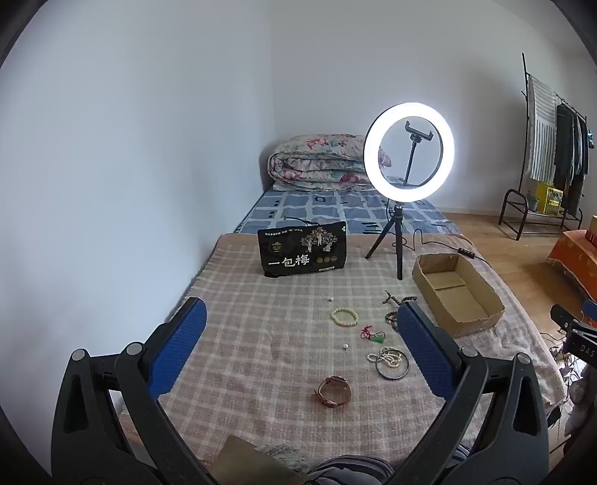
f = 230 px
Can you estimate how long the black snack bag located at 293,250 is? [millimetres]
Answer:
234 mm
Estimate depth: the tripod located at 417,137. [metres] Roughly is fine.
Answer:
0.45 m
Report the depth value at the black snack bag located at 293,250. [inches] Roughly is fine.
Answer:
24 in
